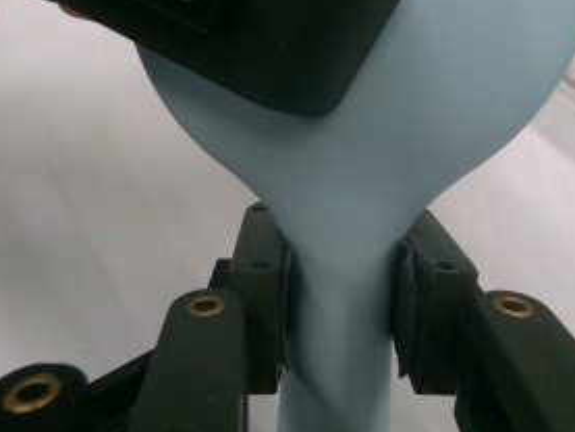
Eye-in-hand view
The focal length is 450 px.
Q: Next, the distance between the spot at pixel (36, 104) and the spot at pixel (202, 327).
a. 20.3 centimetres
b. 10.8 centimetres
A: a. 20.3 centimetres
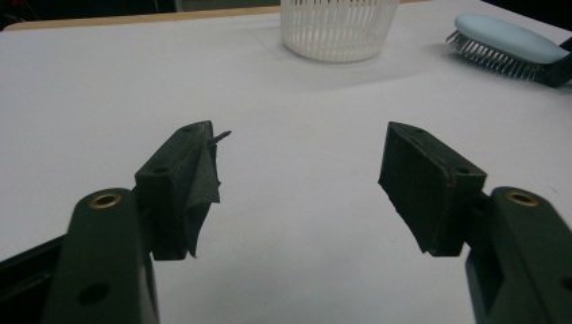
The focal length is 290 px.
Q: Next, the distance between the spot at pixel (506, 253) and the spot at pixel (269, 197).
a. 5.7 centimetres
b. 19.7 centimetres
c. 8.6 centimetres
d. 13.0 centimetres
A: d. 13.0 centimetres
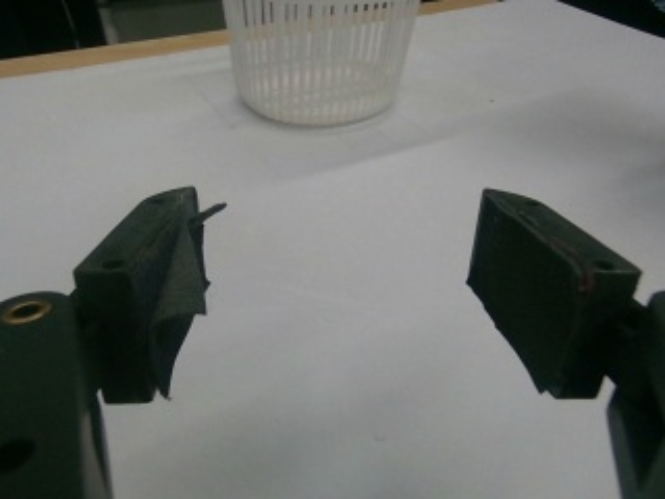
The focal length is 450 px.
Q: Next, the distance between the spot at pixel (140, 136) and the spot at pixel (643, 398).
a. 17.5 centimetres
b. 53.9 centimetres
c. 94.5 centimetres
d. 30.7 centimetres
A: d. 30.7 centimetres
